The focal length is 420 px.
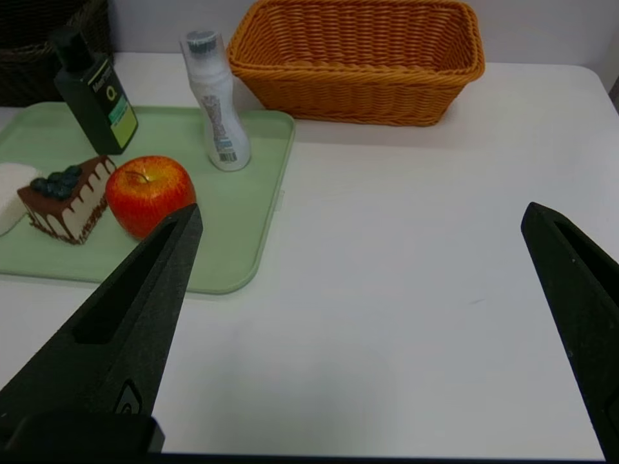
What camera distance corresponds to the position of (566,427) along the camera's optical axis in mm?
284

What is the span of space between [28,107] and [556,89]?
716 mm

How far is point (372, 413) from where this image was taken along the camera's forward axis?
0.301m

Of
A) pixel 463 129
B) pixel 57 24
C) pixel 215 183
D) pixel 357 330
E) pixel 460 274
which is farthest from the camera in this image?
pixel 57 24

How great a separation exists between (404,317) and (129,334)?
30.0 cm

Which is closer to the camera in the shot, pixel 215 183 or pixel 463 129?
pixel 215 183

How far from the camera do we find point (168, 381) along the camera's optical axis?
330 mm

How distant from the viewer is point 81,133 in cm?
54.2

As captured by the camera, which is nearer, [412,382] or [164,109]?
[412,382]

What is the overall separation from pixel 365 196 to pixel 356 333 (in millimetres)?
157

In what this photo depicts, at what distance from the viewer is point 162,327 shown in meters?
0.092

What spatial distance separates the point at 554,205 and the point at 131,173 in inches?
16.15

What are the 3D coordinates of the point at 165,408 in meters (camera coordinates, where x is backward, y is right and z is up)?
(-0.317, -0.108, -0.133)

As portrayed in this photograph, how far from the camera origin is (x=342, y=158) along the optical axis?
480mm

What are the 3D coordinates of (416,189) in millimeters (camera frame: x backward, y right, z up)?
(-443, 114, 45)

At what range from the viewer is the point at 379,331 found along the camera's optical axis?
0.342 m

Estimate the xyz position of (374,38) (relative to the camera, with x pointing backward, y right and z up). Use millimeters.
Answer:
(-578, 91, 268)

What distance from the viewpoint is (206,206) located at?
0.445 m

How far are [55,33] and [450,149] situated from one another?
1.421 feet

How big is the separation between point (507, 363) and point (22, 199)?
458 millimetres

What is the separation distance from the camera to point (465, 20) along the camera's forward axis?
20.00 inches

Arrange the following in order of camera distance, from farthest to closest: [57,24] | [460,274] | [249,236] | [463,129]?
[57,24] > [463,129] > [249,236] > [460,274]

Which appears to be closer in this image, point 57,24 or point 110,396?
point 110,396
